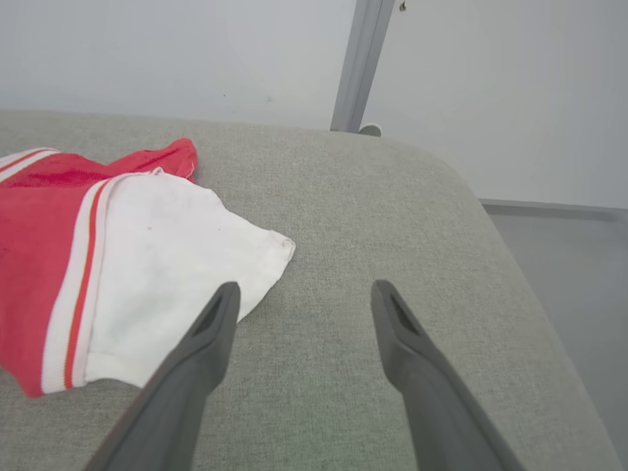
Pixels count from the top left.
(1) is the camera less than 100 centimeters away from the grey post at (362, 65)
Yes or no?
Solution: yes
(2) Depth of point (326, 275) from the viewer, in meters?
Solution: The depth is 0.222 meters.
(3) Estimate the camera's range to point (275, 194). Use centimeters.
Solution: The depth is 26.5 centimeters.
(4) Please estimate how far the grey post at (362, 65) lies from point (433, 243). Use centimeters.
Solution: About 32.4 centimeters apart.
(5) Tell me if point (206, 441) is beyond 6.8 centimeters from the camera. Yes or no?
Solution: yes
